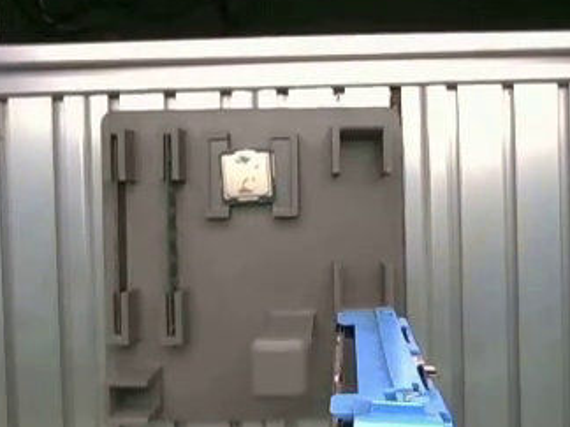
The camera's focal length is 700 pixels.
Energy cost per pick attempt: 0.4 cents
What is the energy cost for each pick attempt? 0.4 cents
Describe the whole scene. A grey board with raised holders and slots lies on a ribbed silver metal surface. A small square metallic part sits between two brackets near the top of the board, and long thin strips sit in slots on the left. A blue piece of equipment reaches in from the bottom right, and the area beyond the metal surface is dark.
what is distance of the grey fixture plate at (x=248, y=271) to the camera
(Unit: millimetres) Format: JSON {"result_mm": 489}
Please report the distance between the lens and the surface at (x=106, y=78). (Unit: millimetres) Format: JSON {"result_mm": 503}
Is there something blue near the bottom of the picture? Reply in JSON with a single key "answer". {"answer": "yes"}
